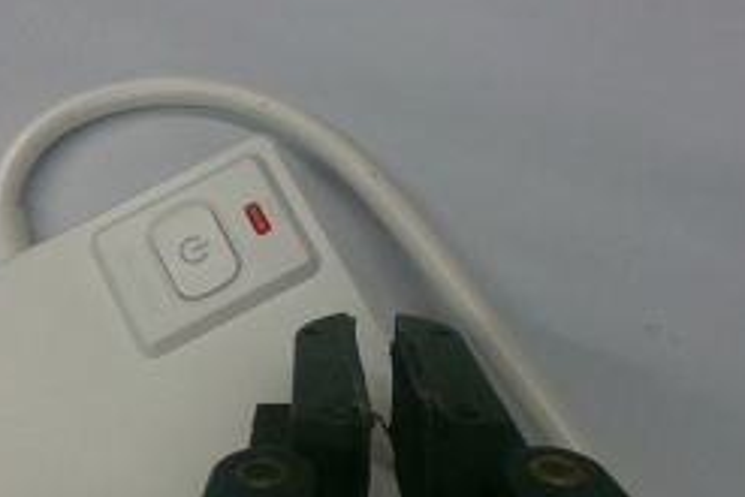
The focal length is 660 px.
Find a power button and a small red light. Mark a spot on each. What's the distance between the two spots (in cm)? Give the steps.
Power button: at (191, 239), depth ≈ 12.6 cm
Small red light: at (257, 215), depth ≈ 12.7 cm
Difference across the image ≈ 1.4 cm
Depth difference = 12.7 - 12.6 = 0.1 cm
Total distance = sqrt(difference across the image^2 + depth difference^2) = sqrt(1.4^2 + 0.1^2) = 1.4 cm
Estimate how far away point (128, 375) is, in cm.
12.3
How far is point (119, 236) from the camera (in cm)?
12.8
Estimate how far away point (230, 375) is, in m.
0.122
